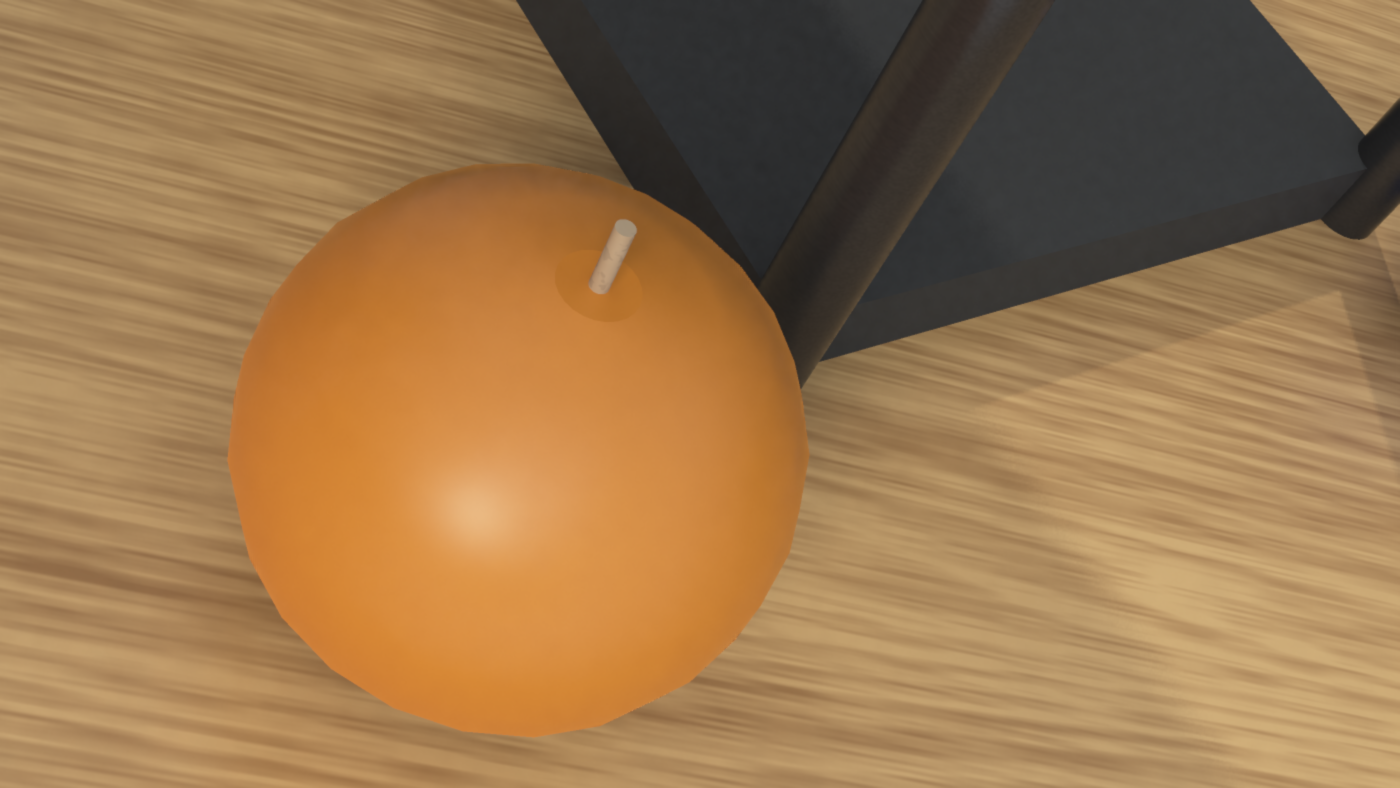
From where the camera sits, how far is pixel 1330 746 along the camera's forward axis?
0.288 m

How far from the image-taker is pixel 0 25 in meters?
0.282

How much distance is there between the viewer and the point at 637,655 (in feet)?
0.669

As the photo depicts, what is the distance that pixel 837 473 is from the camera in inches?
11.29

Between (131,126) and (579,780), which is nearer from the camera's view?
(579,780)

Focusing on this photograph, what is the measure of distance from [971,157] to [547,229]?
0.134 metres

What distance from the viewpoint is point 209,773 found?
0.732ft

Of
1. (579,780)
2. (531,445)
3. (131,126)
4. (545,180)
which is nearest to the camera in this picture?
(531,445)

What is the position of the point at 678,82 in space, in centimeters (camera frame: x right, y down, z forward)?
(-0.4, -5.3, 30.4)

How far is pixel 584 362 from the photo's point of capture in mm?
196

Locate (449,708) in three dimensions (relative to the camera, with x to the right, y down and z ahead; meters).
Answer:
(-0.029, 0.037, 0.208)

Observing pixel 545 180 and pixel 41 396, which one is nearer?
pixel 545 180

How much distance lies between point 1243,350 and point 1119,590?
71 mm

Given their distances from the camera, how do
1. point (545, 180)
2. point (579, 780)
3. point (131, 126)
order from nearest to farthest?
point (545, 180)
point (579, 780)
point (131, 126)

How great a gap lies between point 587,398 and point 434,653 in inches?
1.33

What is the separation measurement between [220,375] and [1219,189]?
7.51 inches

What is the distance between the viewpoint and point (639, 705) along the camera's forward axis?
0.707 feet

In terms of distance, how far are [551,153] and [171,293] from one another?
0.073m

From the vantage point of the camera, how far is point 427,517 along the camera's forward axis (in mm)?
192

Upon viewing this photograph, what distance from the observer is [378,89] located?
0.990 feet

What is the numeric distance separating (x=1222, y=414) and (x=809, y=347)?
95 mm

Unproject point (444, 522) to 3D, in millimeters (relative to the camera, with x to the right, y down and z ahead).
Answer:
(-28, 14, 192)

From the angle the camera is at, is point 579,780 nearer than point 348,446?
No
